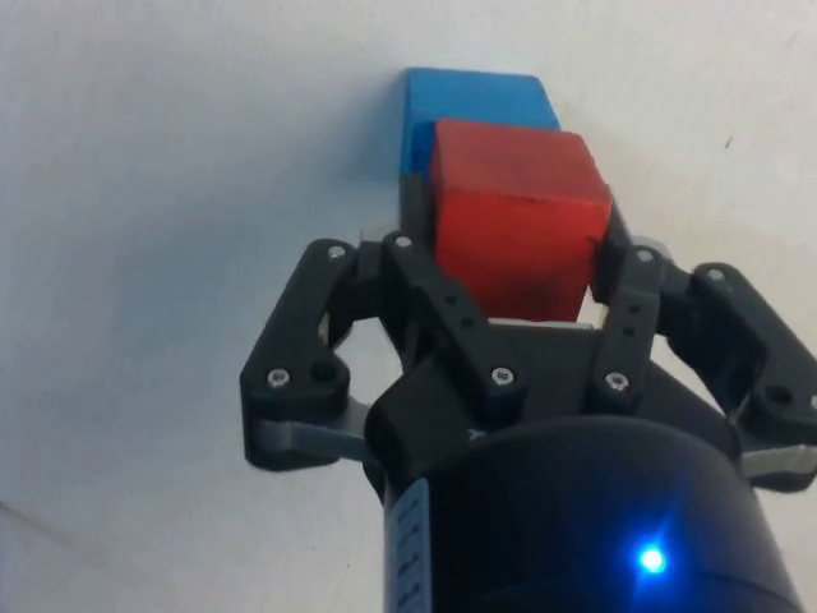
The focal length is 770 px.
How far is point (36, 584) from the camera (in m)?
0.479
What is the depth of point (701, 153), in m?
0.318
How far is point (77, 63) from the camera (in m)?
0.293
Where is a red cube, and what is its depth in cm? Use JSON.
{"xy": [524, 194], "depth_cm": 20.8}
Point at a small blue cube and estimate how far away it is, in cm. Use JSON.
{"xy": [438, 95], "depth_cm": 27.4}
